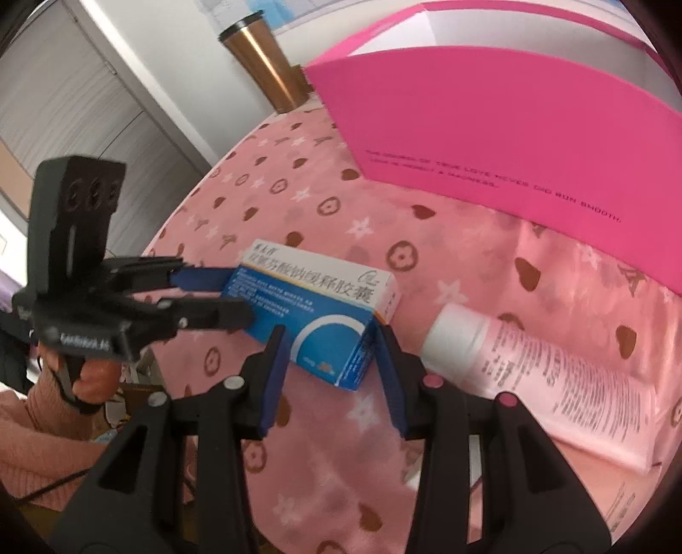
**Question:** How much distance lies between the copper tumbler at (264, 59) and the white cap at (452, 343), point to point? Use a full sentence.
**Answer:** Measured in 3D, the distance from the copper tumbler at (264, 59) to the white cap at (452, 343) is 44.7 cm.

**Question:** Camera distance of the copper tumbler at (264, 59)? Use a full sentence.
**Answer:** The distance from the camera to the copper tumbler at (264, 59) is 30.9 cm.

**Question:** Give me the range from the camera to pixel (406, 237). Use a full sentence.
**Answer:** The image puts pixel (406, 237) at a depth of 16.0 cm.

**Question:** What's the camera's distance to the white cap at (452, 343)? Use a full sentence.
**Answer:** The estimated depth of the white cap at (452, 343) from the camera is 9.0 cm.

